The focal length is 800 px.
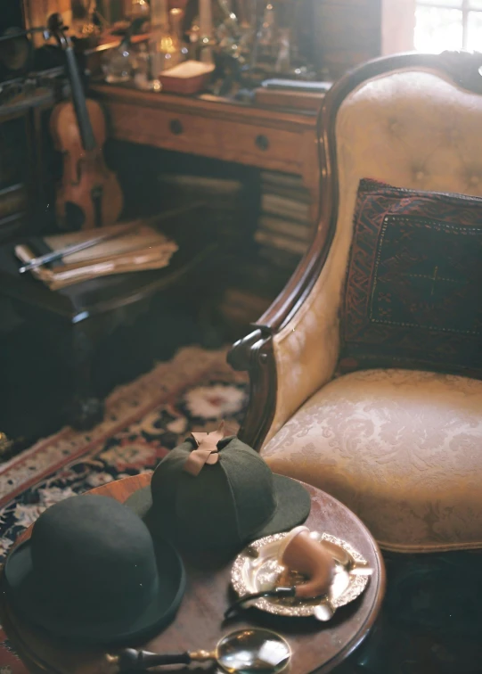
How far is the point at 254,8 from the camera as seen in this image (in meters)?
2.74

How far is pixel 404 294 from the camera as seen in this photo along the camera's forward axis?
170 cm

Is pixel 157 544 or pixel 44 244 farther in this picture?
pixel 44 244

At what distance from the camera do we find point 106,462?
2.19 metres

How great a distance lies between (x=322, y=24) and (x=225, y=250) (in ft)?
2.65

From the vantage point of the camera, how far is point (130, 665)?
3.26 ft

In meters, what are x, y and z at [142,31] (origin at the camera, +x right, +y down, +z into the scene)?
(-0.34, -1.05, 2.75)

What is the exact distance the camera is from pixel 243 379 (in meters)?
2.62

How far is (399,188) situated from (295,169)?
2.24 feet

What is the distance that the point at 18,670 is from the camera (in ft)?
5.15

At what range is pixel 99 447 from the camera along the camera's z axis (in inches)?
88.7

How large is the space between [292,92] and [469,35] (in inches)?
24.3

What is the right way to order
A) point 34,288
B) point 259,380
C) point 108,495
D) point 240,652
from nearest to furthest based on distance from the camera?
point 240,652 → point 108,495 → point 259,380 → point 34,288

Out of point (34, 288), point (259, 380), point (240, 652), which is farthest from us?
point (34, 288)

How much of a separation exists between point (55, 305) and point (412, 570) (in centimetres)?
123

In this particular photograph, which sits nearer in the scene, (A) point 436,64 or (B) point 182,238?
(A) point 436,64

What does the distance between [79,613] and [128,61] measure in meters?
2.15

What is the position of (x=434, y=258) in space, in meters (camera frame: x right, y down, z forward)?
(0.40, -0.16, 1.65)

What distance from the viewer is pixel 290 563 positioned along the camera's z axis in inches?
44.7

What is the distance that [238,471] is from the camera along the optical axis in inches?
47.2

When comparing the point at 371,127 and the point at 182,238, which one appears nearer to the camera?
the point at 371,127

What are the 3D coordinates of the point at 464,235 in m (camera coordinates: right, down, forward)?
(0.45, -0.21, 1.63)

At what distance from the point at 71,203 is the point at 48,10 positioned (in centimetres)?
61
